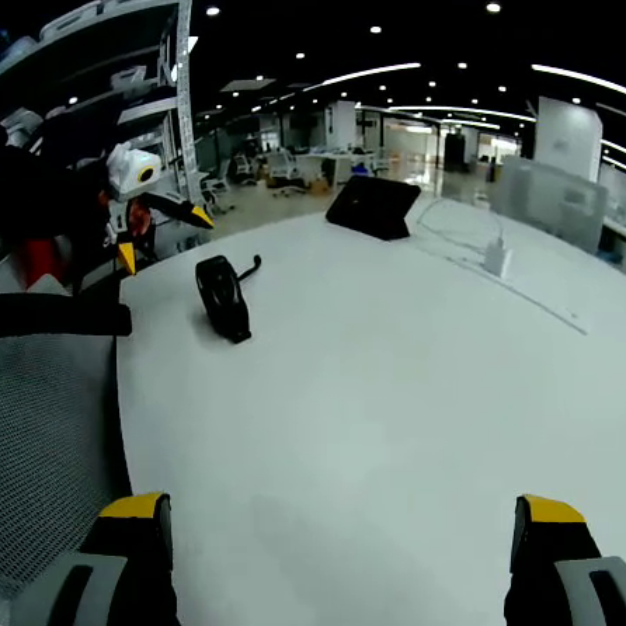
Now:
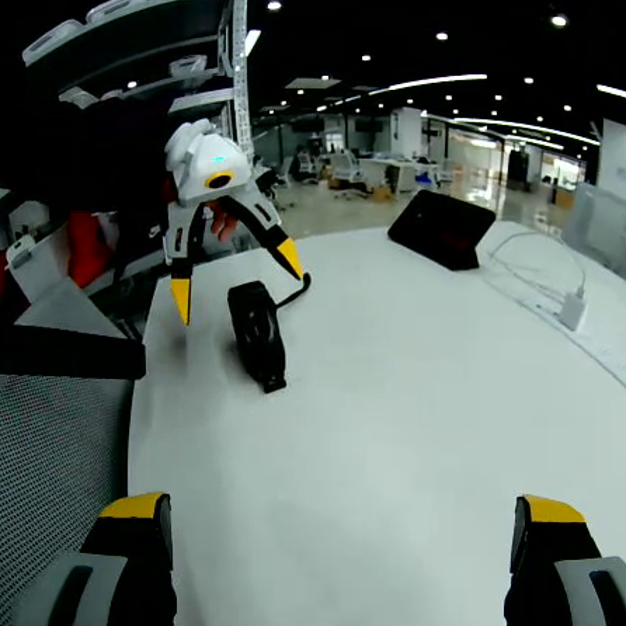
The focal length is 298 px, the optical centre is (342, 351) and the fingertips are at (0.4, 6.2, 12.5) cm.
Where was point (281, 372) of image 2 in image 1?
[246, 328]
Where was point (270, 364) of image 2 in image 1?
[236, 323]
